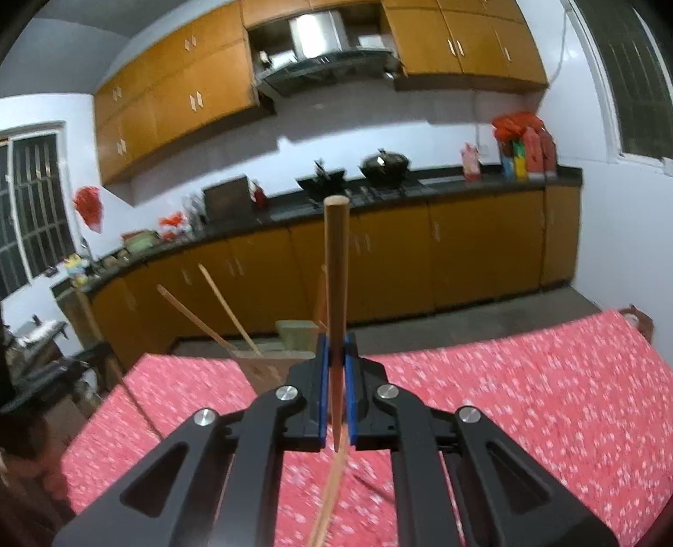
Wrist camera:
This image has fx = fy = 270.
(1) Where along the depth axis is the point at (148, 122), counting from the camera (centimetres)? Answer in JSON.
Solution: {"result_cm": 136.9}
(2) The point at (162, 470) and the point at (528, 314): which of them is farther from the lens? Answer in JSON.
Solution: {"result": "point at (528, 314)"}
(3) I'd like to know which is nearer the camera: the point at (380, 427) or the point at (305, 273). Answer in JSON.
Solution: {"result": "point at (380, 427)"}
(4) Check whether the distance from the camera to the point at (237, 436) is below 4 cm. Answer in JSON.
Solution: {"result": false}
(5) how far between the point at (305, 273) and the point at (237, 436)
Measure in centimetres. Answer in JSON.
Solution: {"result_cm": 146.2}
